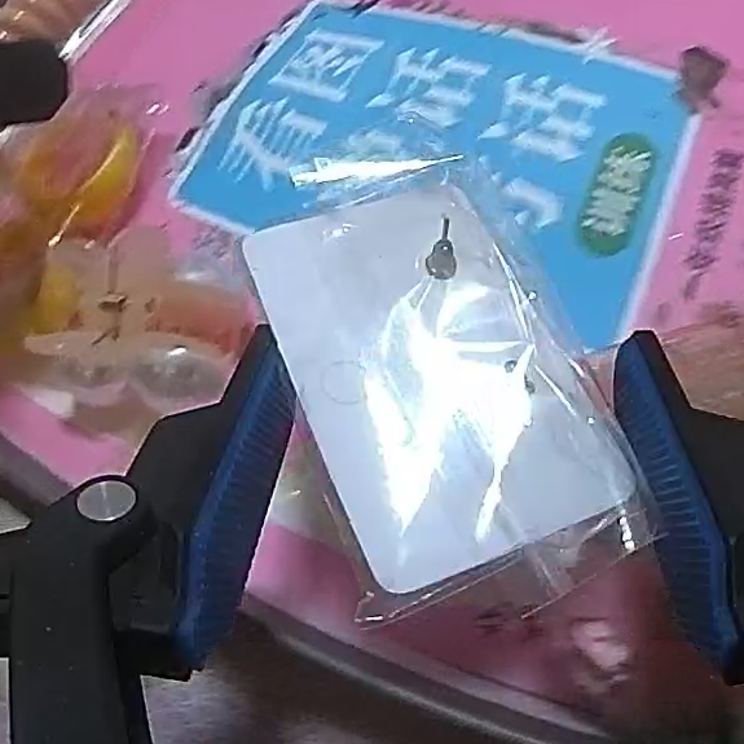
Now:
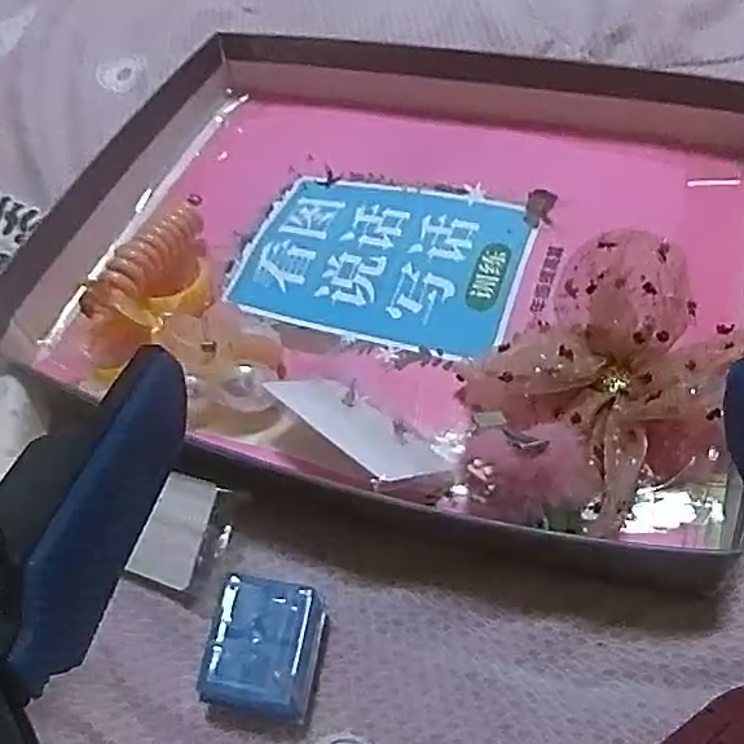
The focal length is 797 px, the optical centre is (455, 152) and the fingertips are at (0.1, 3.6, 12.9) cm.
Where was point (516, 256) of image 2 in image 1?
[665, 162]
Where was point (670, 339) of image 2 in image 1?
out of view
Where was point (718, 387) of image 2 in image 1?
out of view
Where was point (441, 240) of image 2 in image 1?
[538, 119]
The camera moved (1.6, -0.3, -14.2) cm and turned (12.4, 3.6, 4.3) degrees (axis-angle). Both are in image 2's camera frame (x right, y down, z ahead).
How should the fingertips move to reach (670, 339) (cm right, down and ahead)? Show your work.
Match in image 1: out of view, so can't triangulate
Depth ~ 25.7 cm
Right of the camera ~ 7.3 cm
Down from the camera ~ 6.3 cm
Offset = (right, down, depth) - fingertips = (7.3, 6.3, 25.7) - (0.1, 3.6, 12.9) = (7.2, 2.7, 12.8) cm
If I closed now, would that point be between the fingertips? no
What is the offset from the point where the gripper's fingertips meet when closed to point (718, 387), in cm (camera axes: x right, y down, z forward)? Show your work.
Match in image 1: out of view, so can't triangulate
Depth ~ 23.4 cm
Right of the camera ~ 8.3 cm
Down from the camera ~ 7.4 cm
Offset = (right, down, depth) - fingertips = (8.3, 7.4, 23.4) - (0.1, 3.6, 12.9) = (8.2, 3.8, 10.5) cm
If I closed now, would that point be between the fingertips? no
